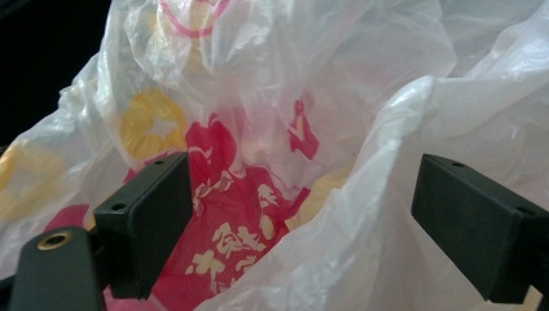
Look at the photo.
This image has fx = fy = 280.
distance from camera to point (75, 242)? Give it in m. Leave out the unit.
0.060

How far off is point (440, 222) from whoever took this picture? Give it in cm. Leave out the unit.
8.3

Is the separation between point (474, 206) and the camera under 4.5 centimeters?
no

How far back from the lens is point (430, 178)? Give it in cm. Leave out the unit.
8.8

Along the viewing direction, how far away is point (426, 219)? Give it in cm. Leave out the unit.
8.9

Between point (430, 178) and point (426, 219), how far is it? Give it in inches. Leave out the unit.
0.5

